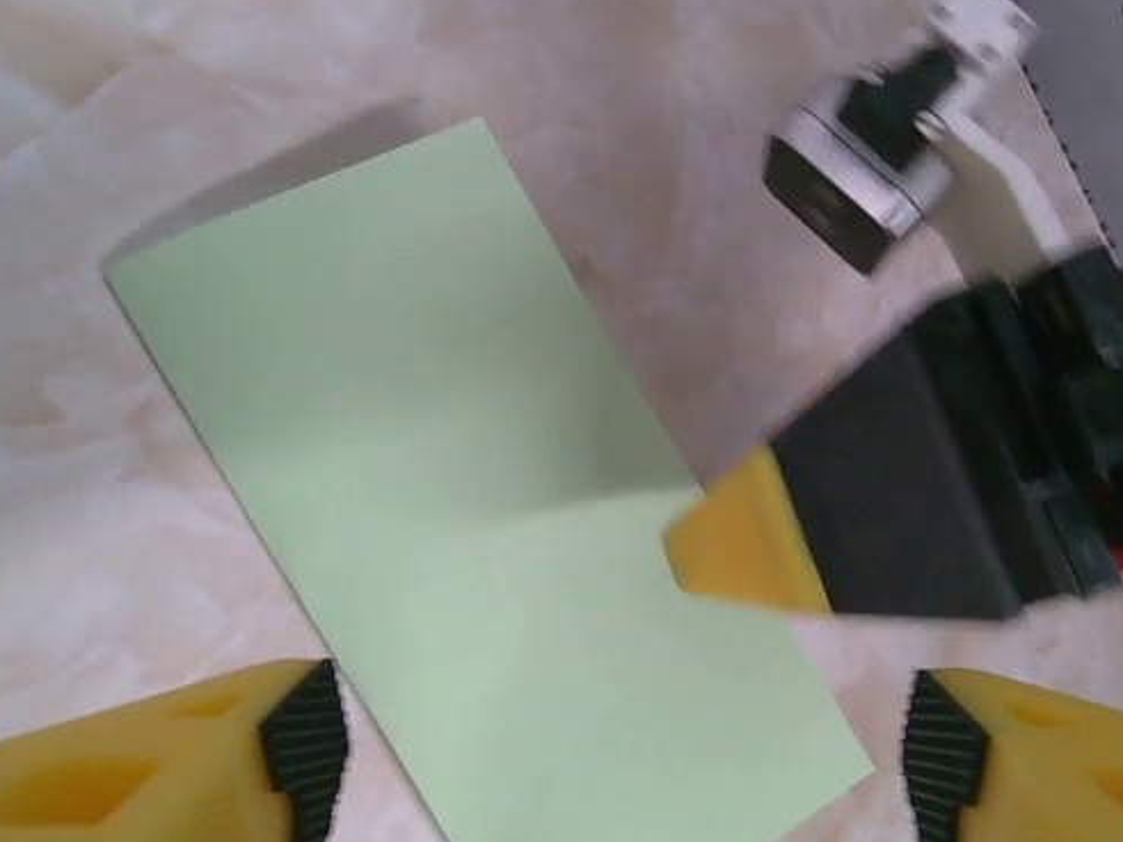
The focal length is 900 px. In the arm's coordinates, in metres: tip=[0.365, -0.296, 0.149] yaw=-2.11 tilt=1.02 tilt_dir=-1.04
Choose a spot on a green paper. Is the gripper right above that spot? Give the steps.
Green paper: pixel (437, 442)
Where the gripper would land: (244, 726)
Gap right in the picture ≈ 0.034 m
Gap up in the picture ≈ 0.068 m
Picture right, in the arm's axes = (cos(yaw), sin(yaw)) = (cos(-2.11), sin(-2.11)) = (-0.513, -0.858)
Picture up, in the arm's axes = (-sin(yaw), cos(yaw)) = (0.858, -0.513)
Move = gap right * picture right + gap up * picture up = 0.034 * (-0.513, -0.858) + 0.068 * (0.858, -0.513) = (0.041, -0.064) m
Target = tip + move = (0.365, -0.296) + (0.041, -0.064) = (0.406, -0.360) m
Length of the move = sqrt(0.041^2 + (-0.064)^2) = 0.076 m
Lined up (within 0.02 m)? 0.076 >= 0.02, so no
